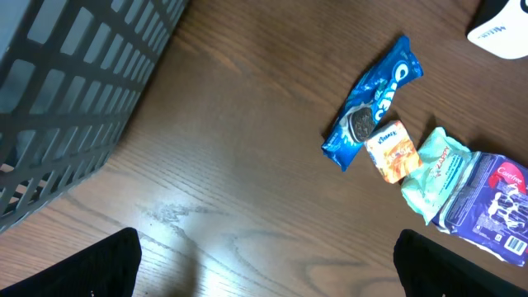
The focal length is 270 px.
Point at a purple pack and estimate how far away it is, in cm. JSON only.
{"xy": [483, 214], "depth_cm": 34.9}
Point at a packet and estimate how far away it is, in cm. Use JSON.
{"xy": [369, 100], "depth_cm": 35.3}
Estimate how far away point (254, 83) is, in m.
0.360
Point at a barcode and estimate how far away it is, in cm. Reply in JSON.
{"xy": [510, 246], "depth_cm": 36.0}
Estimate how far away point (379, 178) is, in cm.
39.4
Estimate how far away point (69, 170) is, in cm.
23.0
